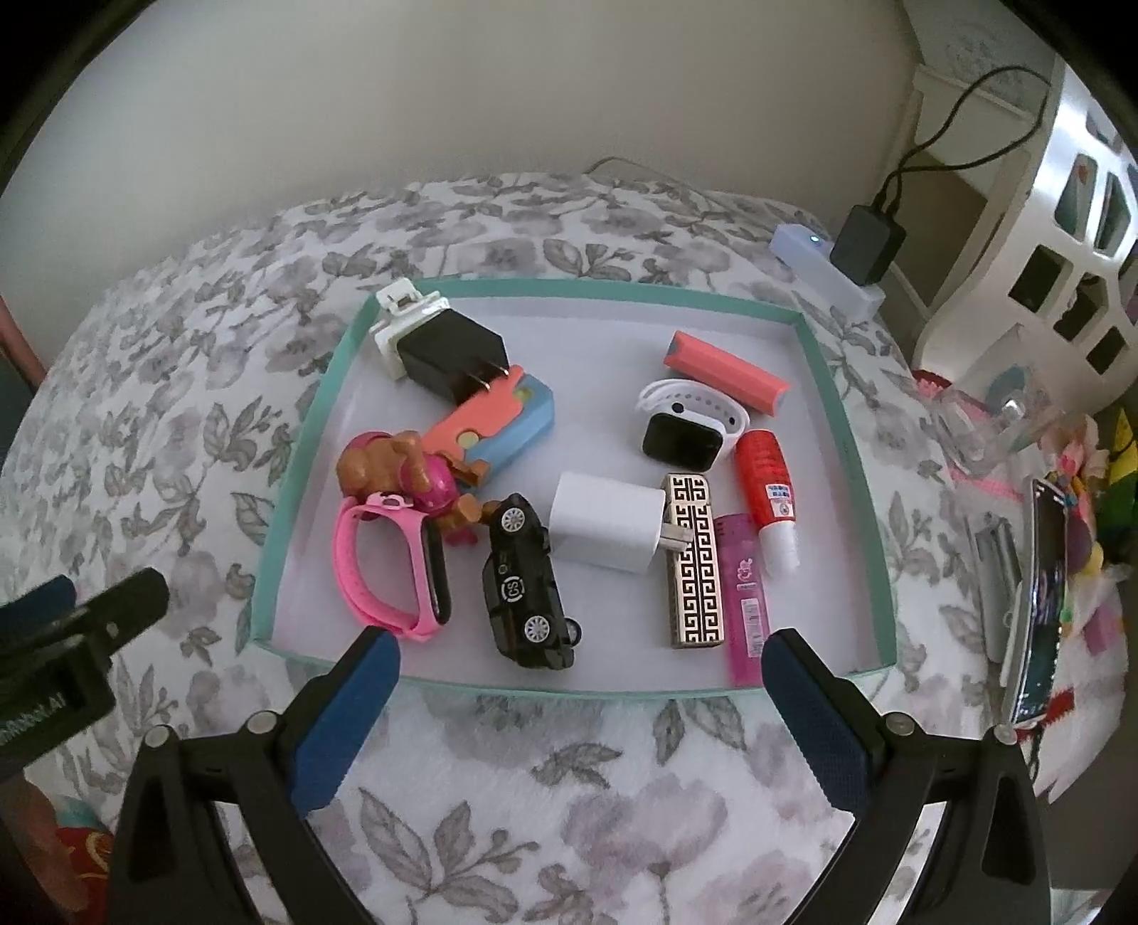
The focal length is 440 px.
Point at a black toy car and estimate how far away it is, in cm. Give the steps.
Pixel: (528, 591)
Opposite edges: (493, 507), (549, 669)
Size in pixels = sqrt((549 - 493)^2 + (669 - 507)^2) = 171 px
Physical size: about 6.9 cm
Depth = focal length * physical size / size in pixels = 440 * 6.9 / 171 = 17.8 cm
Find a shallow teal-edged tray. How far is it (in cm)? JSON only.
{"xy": [838, 455], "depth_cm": 22.1}
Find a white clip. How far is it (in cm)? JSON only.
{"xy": [398, 313], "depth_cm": 21.4}
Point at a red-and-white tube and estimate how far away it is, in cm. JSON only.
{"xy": [768, 489], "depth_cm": 19.9}
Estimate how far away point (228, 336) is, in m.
0.28
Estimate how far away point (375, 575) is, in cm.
19.5
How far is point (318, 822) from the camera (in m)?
0.14
